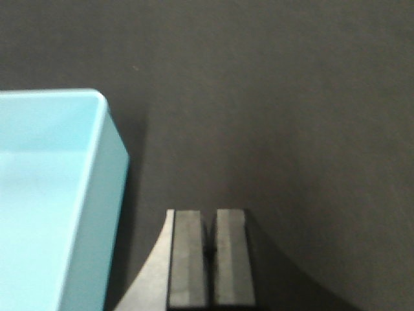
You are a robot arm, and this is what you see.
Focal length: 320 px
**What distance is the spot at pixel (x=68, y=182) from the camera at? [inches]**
13 in

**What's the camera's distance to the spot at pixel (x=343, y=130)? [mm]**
341 mm

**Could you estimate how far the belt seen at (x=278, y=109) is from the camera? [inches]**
14 in

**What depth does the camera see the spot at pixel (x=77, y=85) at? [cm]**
40 cm

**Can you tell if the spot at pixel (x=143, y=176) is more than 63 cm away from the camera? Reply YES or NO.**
NO

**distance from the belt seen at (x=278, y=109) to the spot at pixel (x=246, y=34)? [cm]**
12 cm

